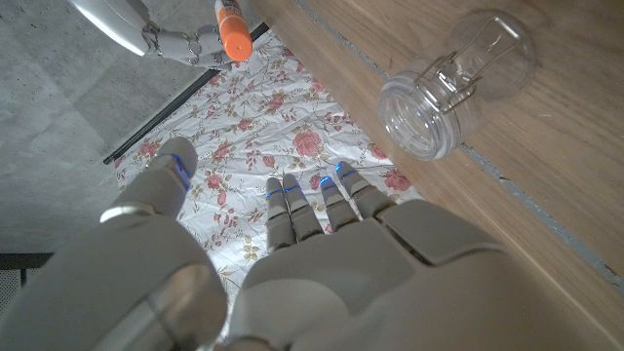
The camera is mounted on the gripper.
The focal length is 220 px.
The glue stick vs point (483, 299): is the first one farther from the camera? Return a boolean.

True

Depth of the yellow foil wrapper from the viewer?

I can't find the yellow foil wrapper in this picture.

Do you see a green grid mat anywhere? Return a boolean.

False

